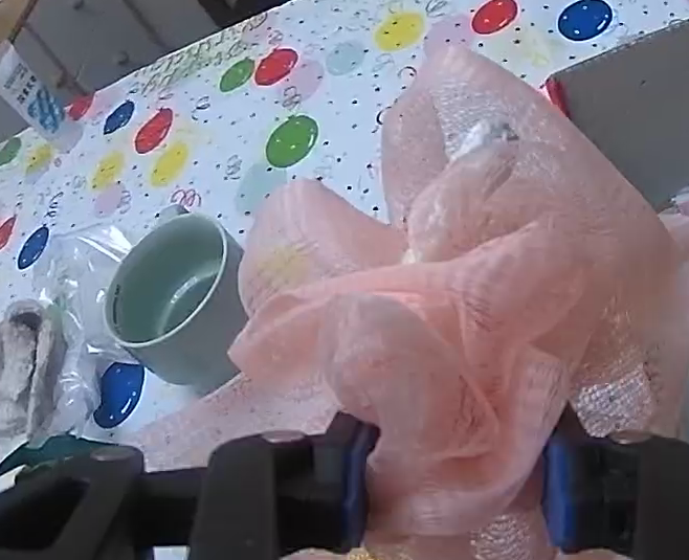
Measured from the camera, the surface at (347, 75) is 57.6cm away.
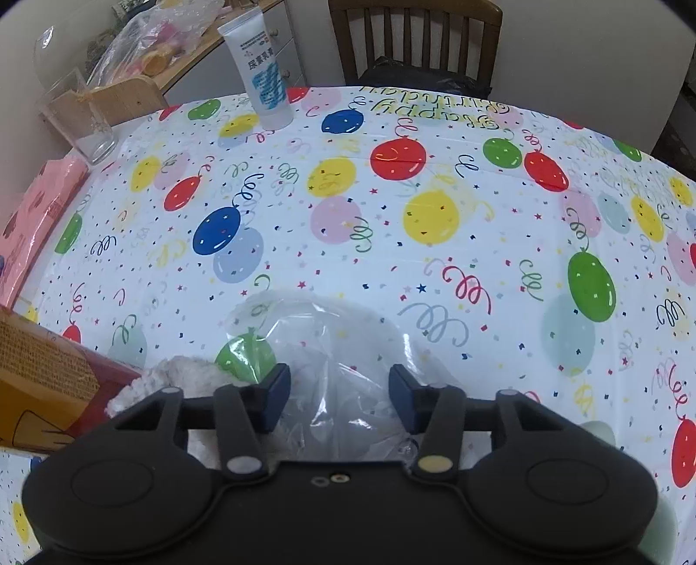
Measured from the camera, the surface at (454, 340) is 17.1cm away.
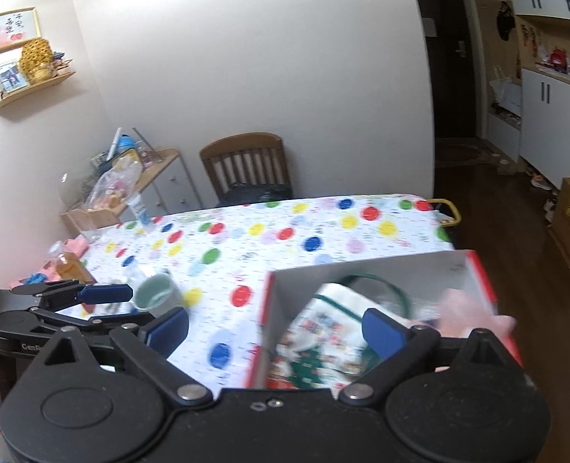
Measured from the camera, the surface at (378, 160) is 129.3cm away.
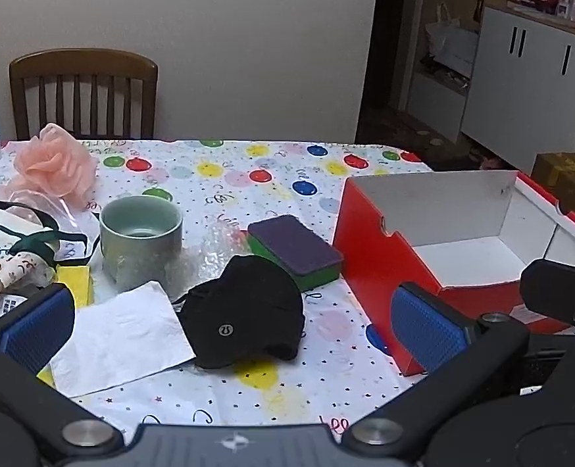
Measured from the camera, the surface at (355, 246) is 53.9cm away.
